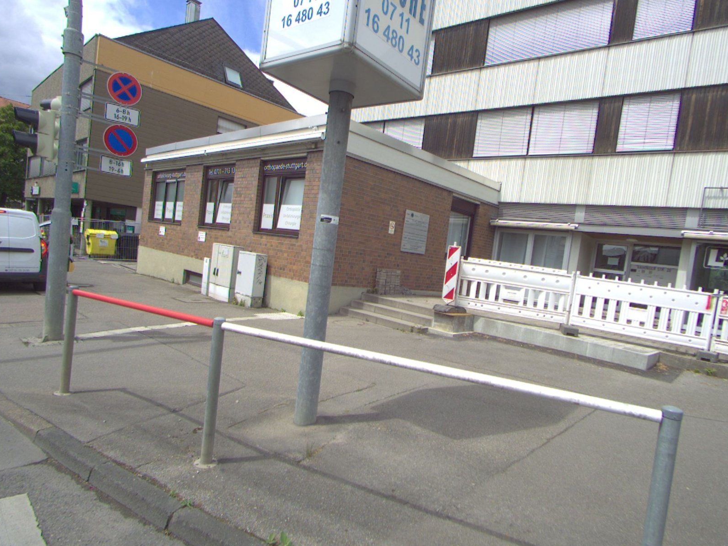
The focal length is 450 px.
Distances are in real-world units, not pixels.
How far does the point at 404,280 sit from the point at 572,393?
6775mm

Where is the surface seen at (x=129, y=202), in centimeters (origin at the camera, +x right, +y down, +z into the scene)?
(-1275, -367, 2488)

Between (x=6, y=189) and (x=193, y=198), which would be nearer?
(x=193, y=198)

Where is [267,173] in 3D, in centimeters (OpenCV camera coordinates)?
(-243, -243, 1150)

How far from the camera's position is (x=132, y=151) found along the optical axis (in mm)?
6391

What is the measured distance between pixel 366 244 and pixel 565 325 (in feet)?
15.4

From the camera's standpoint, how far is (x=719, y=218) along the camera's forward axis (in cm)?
1117

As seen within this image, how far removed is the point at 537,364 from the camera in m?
6.81

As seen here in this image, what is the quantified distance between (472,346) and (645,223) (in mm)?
7711

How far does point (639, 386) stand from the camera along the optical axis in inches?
237

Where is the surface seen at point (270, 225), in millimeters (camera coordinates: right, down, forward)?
(-2365, -1156, 11482)

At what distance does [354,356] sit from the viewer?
657cm

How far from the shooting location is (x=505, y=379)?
5862 millimetres

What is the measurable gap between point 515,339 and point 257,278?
6.03 meters

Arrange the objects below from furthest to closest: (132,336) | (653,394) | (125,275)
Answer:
(125,275) → (132,336) → (653,394)

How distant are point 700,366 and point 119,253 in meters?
23.1

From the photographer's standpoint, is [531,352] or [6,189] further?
[6,189]

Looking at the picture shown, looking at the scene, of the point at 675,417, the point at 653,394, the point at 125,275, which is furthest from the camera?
the point at 125,275

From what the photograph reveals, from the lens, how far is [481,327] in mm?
8912

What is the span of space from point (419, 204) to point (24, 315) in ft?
28.6

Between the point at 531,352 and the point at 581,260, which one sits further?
the point at 581,260

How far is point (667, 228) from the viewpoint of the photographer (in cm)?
1154

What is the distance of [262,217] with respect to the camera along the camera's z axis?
1170 centimetres
